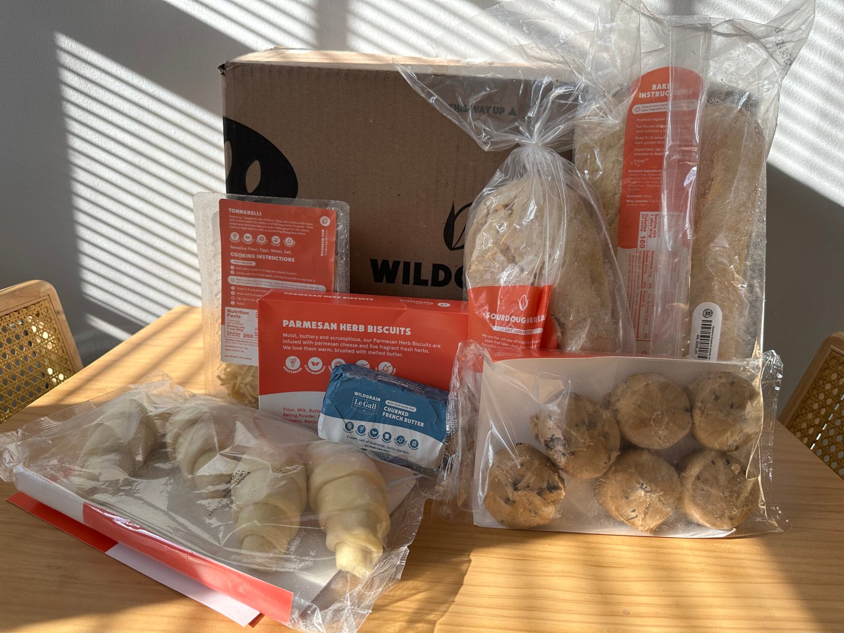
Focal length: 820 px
Input: How far back from the lens is the frozen croissant located at (x=348, y=504) (cm)? Tell me briefly.
Output: Depth: 58.6 cm.
Input: Width of the frozen croissant located at (x=348, y=504) please. Measure in cm. Tell me briefly.
Output: Probably around 5.2 cm.
Input: Camera distance of the chocolate chip scone located at (x=578, y=437) (cm)? Tell me briefly.
Output: Depth: 60.0 cm.
Input: width of the chocolate chip scone located at (x=578, y=437) (cm)? Tell me briefly.
Output: About 6.6 cm, judging by the image.
Input: Compute the real length of the clear plastic bag located at (x=614, y=443). Measure in cm. Tell me briefly.
Output: Best guess, 24.1 cm.
Input: How much does the blue butter wrapper located at (x=385, y=413) measure along its longest side (cm)? Tell me briefly.
Output: About 10.4 cm.
